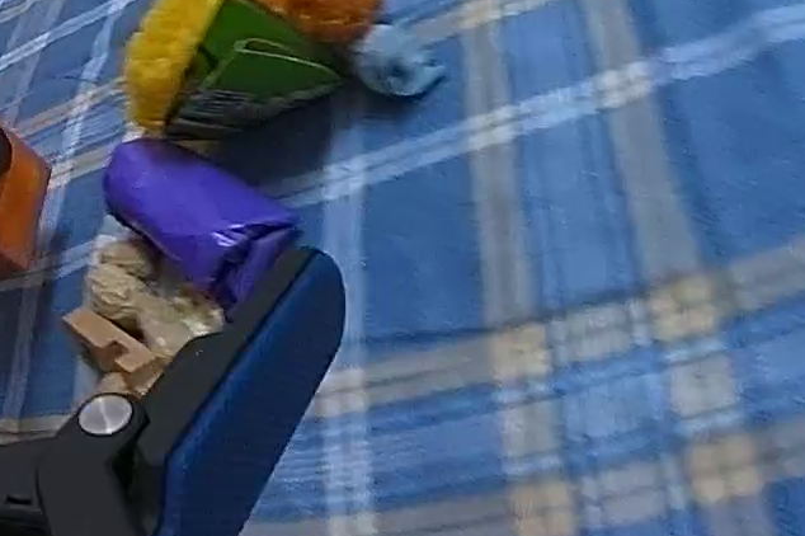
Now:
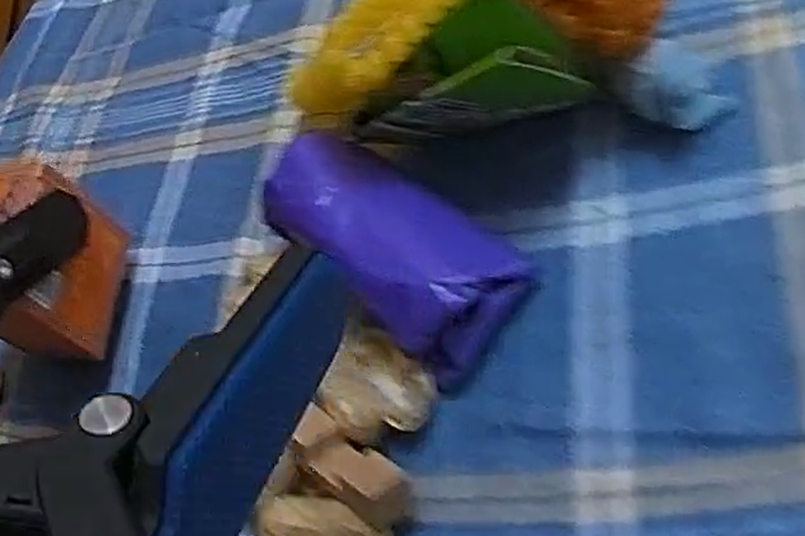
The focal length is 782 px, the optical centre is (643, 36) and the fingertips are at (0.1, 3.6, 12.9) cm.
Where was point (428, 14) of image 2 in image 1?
[198, 26]
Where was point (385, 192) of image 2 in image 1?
[186, 172]
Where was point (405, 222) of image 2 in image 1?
[198, 191]
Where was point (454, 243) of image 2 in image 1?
[235, 204]
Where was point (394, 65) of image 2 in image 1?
[180, 69]
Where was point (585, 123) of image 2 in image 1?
[339, 104]
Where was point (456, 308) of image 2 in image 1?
[231, 250]
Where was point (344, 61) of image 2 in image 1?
[139, 68]
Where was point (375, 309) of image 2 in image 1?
[174, 258]
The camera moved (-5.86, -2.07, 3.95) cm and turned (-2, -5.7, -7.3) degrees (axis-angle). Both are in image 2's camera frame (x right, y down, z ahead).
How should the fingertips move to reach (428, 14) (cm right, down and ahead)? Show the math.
In image 1: (198, 26)
Lens distortion: too large to triangulate
Estimated depth ≈ 17.4 cm
Right of the camera = (x − centre x) × depth / focal length = (428 − 643) × 17.4 / 782 = -4.8 cm
Down from the camera = (y − centre y) × depth / focal length = (14 − 36) × 17.4 / 782 = -0.5 cm
From the fingertips = (right, down, depth) − fingertips = (-4.8, -0.5, 17.4) − (0.1, 3.6, 12.9) = (-4.9, -4.1, 4.5) cm
Would closing now pinch that exact spot? no
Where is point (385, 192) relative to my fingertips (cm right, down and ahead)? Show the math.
In image 1: (186, 172)
Lens distortion: too large to triangulate
Estimated depth ≈ 17.7 cm
Right of the camera ≈ -6.2 cm
Down from the camera ≈ 3.7 cm
From the fingertips = (right, down, depth) − fingertips = (-6.2, 3.7, 17.7) − (0.1, 3.6, 12.9) = (-6.3, 0.1, 4.8) cm
Would closing now pinch that exact spot? no
